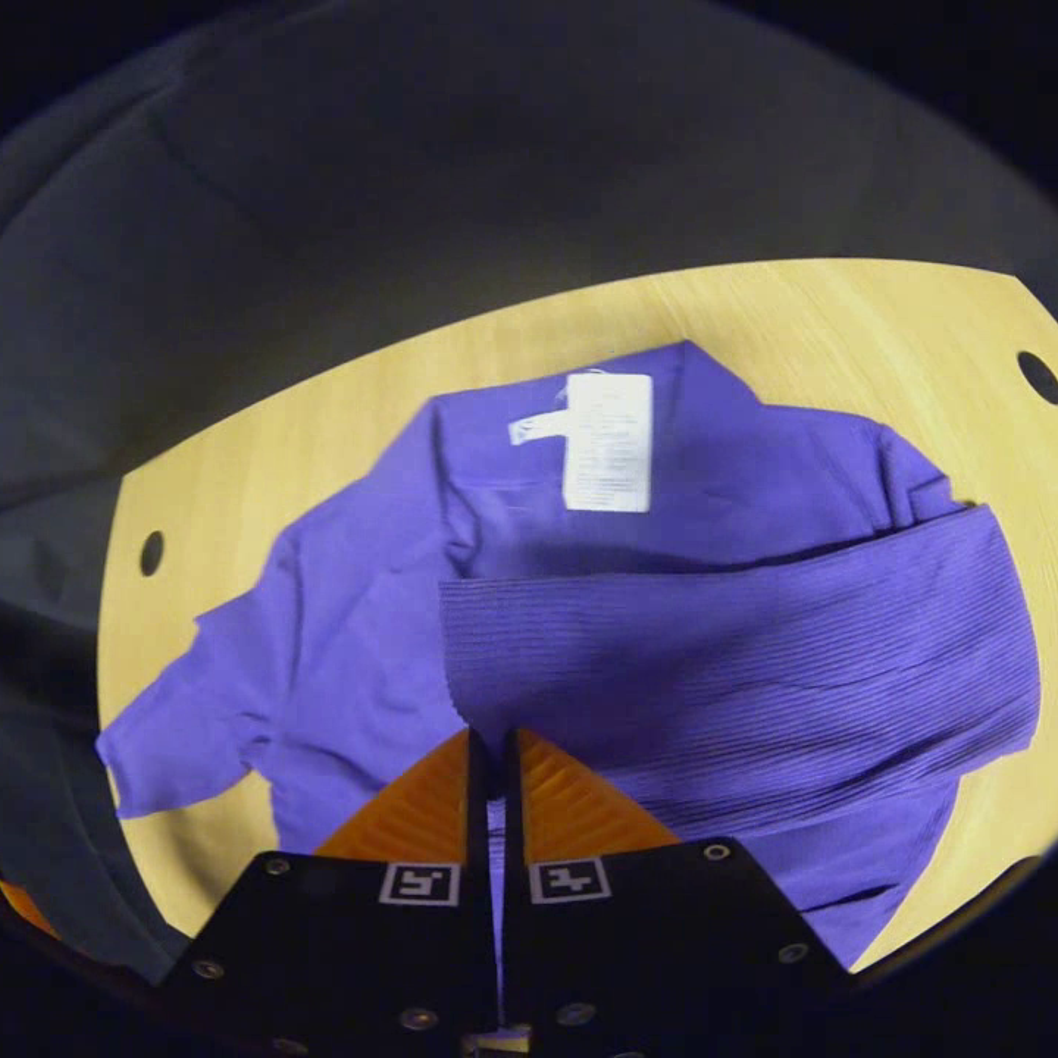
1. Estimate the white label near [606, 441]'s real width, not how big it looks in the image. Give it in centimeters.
4.6 centimeters
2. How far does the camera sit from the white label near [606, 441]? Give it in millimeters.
246 millimeters
